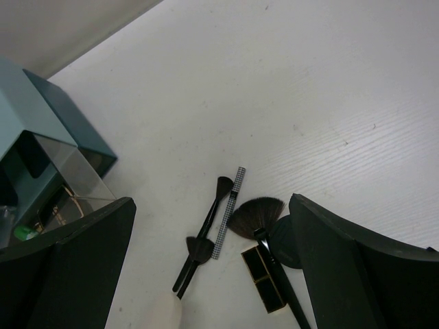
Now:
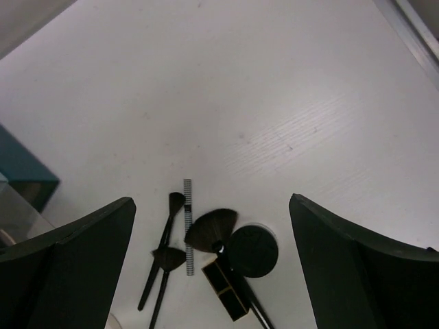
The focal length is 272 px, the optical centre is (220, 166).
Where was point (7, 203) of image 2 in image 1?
[75, 162]
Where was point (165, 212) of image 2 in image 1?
[212, 195]
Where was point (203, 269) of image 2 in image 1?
[243, 254]
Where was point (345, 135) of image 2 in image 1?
[407, 133]
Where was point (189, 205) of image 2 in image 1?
[235, 192]
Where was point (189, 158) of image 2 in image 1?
[241, 146]
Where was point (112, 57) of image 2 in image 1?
[180, 51]
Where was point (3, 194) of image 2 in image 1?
[73, 156]
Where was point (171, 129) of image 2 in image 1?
[226, 118]
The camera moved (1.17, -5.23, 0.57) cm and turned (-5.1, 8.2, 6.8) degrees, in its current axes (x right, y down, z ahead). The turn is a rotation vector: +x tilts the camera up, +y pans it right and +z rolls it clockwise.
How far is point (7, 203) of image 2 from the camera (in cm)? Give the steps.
Match in image 1: (75, 162)
Lens distortion: small
Corrected for the turn = (75, 162) rotated by (5.1, -8.2, -6.8) degrees = (19, 158)
Disparity in y = 158 - 203 = -45 px
Pixels from centre = 158 - 166 = -8 px
Depth = (focal length * move down - pixels from centre * move ahead) / disparity = (272 * (-5.23) - (-8) * 0.57) / (-45) = (-1422.56 - (-4.56)) / (-45) = -1418 / (-45) = 31.5 cm
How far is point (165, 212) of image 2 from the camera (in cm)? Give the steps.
Match in image 1: (212, 195)
Lens distortion: small
Corrected for the turn = (212, 195) rotated by (5.1, -8.2, -6.8) degrees = (175, 174)
Disparity in y = 174 - 212 = -38 px
Pixels from centre = 174 - 166 = 8 px
Depth = (focal length * move down - pixels from centre * move ahead) / disparity = (272 * (-5.23) - 8 * 0.57) / (-38) = (-1422.56 - 4.56) / (-38) = -1427.12 / (-38) = 37.6 cm
